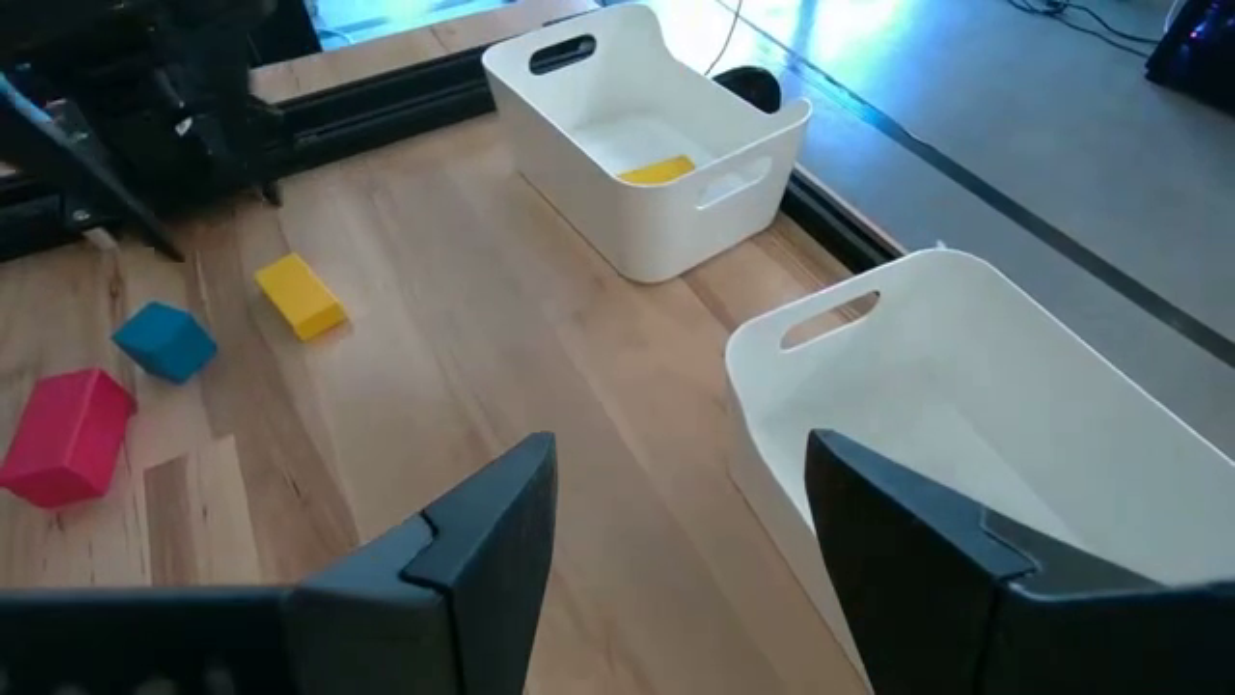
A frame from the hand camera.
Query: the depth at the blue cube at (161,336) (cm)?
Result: Roughly 33.9 cm from the viewpoint.
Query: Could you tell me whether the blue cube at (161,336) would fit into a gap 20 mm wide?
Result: no
